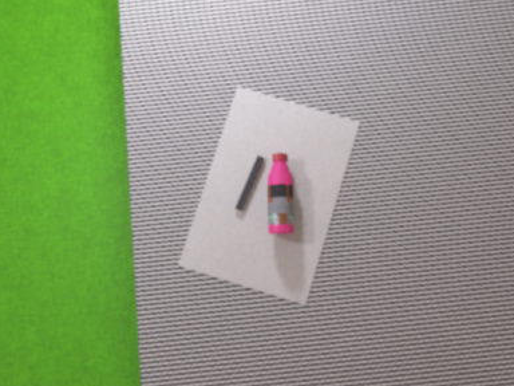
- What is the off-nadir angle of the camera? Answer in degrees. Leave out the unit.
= 10
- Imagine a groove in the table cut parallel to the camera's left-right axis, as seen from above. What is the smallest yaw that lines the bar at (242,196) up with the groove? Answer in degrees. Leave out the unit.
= 67
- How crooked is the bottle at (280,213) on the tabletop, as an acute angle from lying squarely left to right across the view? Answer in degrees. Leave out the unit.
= 89
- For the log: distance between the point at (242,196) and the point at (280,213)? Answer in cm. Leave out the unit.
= 10
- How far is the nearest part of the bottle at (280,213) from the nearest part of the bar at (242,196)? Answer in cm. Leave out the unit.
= 2
